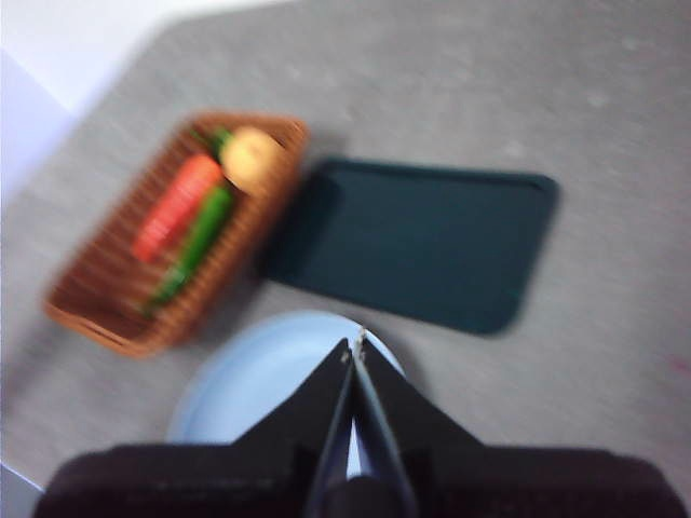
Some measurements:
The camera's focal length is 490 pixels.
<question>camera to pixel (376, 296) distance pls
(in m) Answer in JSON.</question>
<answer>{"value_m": 0.430}</answer>
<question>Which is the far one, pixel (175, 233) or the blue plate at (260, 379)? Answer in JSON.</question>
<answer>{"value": "pixel (175, 233)"}</answer>
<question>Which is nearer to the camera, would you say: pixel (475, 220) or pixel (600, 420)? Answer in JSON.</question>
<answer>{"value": "pixel (600, 420)"}</answer>
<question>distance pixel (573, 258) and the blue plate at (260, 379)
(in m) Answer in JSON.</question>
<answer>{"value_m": 0.283}</answer>
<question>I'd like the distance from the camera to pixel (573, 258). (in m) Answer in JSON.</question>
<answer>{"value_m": 0.388}</answer>
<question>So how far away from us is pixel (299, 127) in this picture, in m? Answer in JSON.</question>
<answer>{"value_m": 0.501}</answer>
